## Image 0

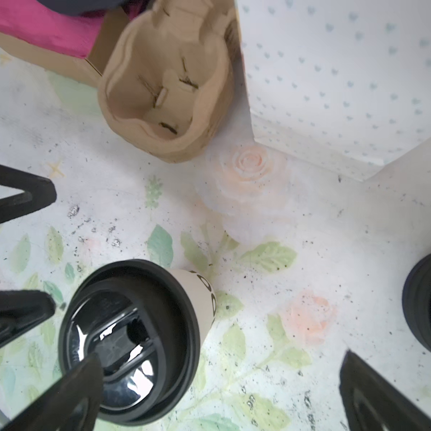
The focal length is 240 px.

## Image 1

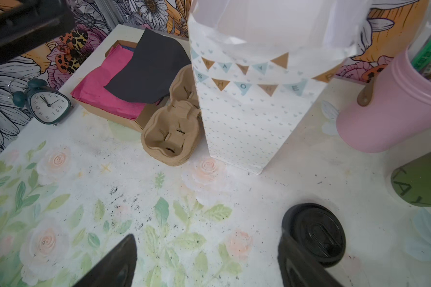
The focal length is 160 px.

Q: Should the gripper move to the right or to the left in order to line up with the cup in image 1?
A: right
